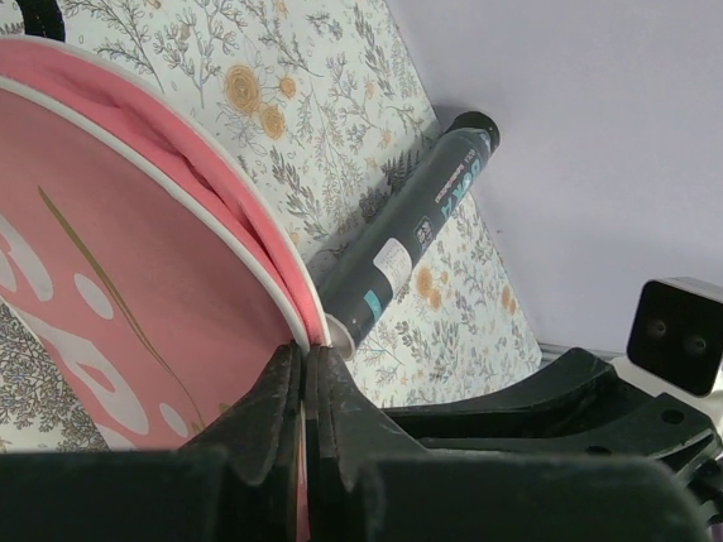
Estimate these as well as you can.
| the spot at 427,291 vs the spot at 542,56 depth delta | 98 millimetres |
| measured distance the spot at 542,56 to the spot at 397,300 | 316 millimetres |
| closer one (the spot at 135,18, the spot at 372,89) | The spot at 135,18 |
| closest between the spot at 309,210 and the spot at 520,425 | The spot at 520,425 |
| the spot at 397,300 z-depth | 657 millimetres |
